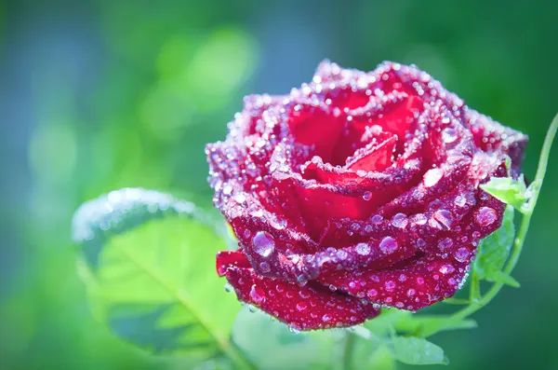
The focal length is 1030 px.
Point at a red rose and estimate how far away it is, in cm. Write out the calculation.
Pixel: (357, 193)
Edges: (218, 254), (524, 137)
Size in the image = sqrt((524 - 218)^2 + (254 - 137)^2) = 328 px
Real size: about 7.2 cm
Distance from the camera = focal length * real size / size in the image = 1030 * 7.2 / 328 = 22.6 cm
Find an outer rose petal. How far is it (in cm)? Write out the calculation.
Pixel: (293, 298)
Edges: (219, 268), (364, 321)
Size in the image = sqrt((364 - 219)^2 + (321 - 268)^2) = 154 px
Real size: about 3.3 cm
Distance from the camera = focal length * real size / size in the image = 1030 * 3.3 / 154 = 22.1 cm
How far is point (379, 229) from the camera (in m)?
0.217
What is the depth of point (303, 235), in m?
0.221
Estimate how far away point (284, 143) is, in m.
0.237
